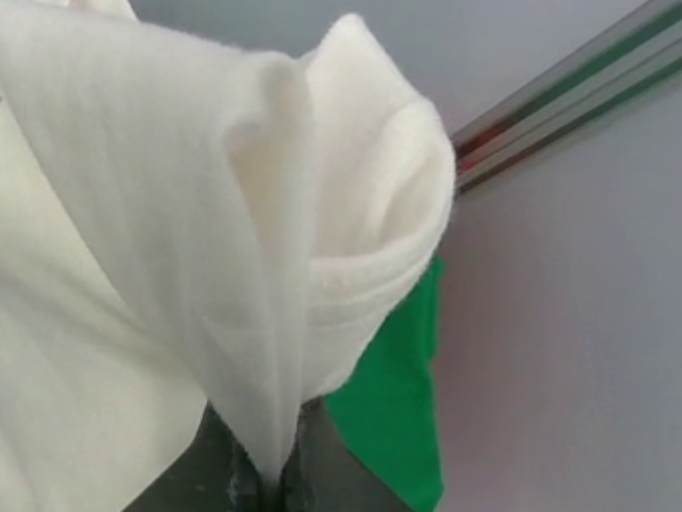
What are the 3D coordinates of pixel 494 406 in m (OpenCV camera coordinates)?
(0.087, 0.087, 0.455)

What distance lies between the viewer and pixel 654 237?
1.236 ft

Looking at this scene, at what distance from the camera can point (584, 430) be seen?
0.397 metres

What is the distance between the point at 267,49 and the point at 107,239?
276 millimetres

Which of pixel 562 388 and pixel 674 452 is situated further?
pixel 562 388

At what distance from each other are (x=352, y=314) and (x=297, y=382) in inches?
0.64

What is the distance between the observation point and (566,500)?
15.71 inches

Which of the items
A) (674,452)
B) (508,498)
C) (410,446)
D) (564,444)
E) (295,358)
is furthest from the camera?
(508,498)

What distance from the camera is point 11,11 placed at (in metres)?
0.151

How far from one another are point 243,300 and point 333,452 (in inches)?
1.00

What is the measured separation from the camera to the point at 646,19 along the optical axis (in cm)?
37.4

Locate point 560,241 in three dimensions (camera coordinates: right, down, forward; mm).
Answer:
(116, -7, 430)

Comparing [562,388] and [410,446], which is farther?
[562,388]

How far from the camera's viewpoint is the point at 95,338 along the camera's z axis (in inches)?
6.34

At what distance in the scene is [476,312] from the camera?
481mm

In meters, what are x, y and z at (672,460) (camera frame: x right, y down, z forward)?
(0.145, 0.090, 0.351)

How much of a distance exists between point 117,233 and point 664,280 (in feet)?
0.968

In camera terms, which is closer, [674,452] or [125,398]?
[125,398]

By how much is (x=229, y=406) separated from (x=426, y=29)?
30.9cm

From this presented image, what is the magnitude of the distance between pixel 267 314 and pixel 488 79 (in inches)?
13.74

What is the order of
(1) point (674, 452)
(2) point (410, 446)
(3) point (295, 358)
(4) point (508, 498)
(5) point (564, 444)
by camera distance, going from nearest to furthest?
1. (3) point (295, 358)
2. (1) point (674, 452)
3. (2) point (410, 446)
4. (5) point (564, 444)
5. (4) point (508, 498)

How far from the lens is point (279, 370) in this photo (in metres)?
0.113

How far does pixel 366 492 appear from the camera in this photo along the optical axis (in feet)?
0.298
